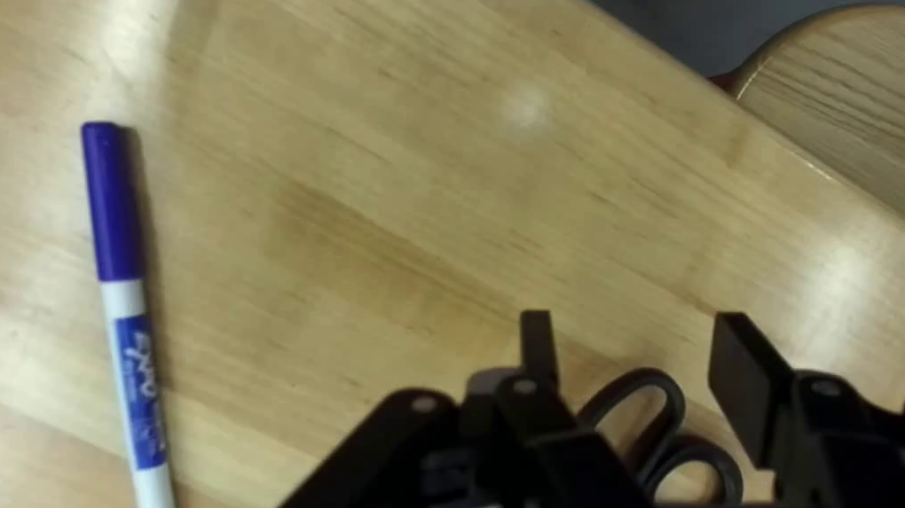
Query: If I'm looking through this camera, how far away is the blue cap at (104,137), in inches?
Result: About 7.5 inches.
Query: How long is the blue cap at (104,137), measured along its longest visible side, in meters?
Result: I'd guess 0.046 meters.
